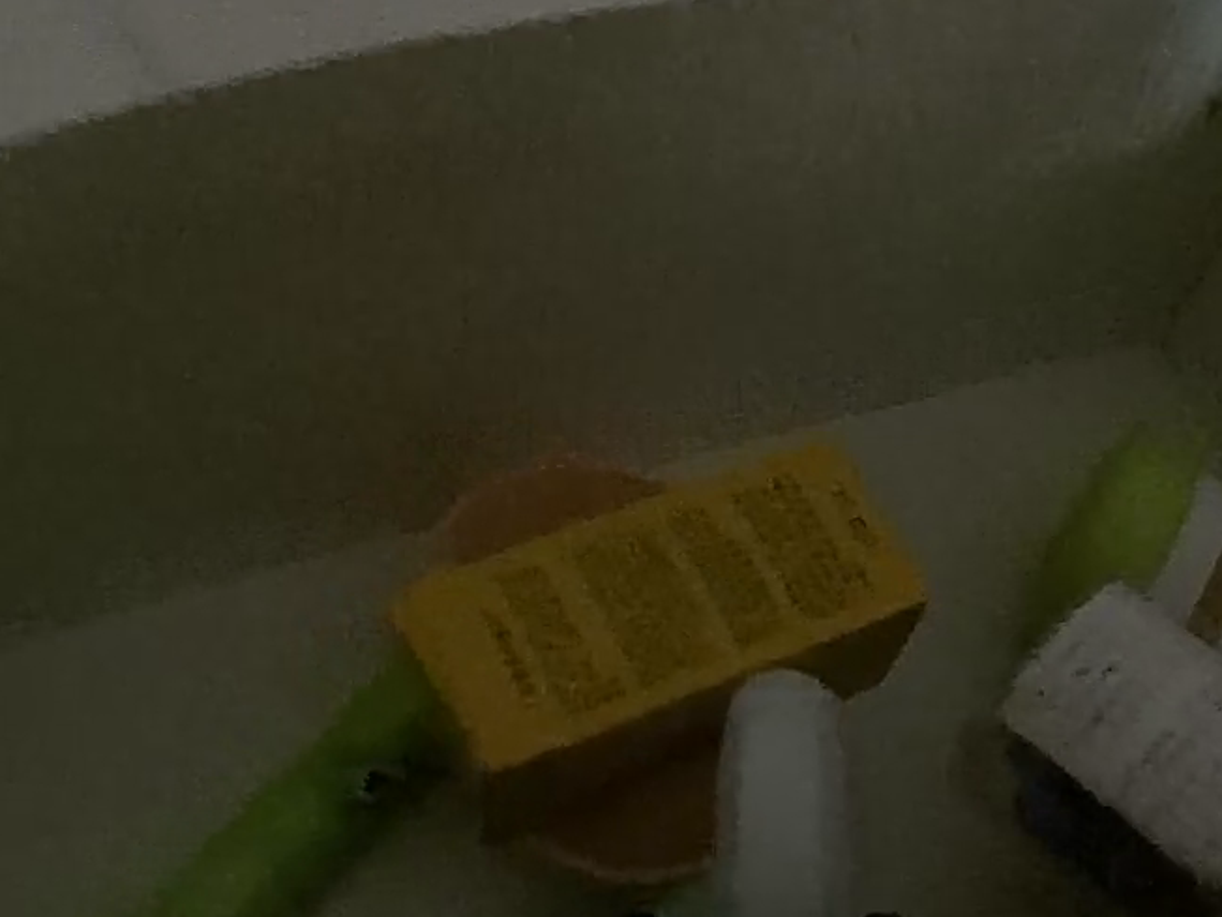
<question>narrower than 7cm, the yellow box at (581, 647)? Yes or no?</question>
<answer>yes</answer>
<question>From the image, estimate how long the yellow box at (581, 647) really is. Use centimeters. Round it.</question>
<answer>It's 7cm long.</answer>
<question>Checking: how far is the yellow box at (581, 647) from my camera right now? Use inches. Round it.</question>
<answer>It's about 7in away.</answer>
